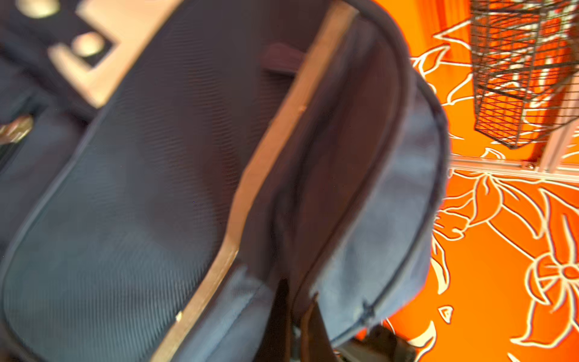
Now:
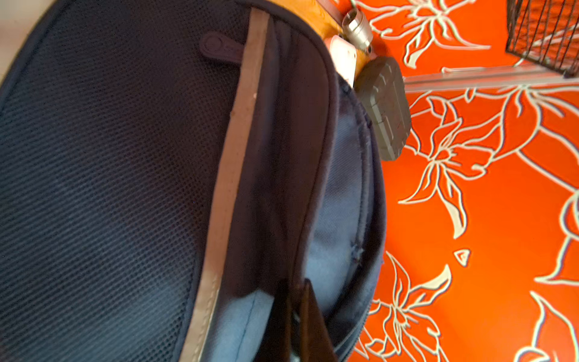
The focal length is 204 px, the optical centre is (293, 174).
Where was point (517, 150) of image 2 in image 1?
[487, 221]
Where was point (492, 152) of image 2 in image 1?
[468, 220]
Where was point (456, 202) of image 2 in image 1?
[439, 259]
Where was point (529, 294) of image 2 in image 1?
[507, 355]
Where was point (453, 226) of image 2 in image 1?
[437, 282]
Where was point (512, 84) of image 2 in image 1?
[480, 171]
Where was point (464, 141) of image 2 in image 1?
[446, 208]
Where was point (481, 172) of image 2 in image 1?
[460, 235]
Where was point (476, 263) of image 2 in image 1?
[459, 321]
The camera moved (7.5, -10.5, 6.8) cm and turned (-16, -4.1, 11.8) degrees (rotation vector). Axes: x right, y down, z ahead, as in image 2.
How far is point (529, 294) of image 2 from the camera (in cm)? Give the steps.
In image 1: (507, 355)
Lens distortion: small, but non-square pixels can throw off triangulation
Estimated depth ≈ 45.5 cm
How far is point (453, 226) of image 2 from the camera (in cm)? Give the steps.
In image 1: (437, 282)
Lens distortion: small, but non-square pixels can throw off triangulation
Estimated depth ≈ 56.4 cm
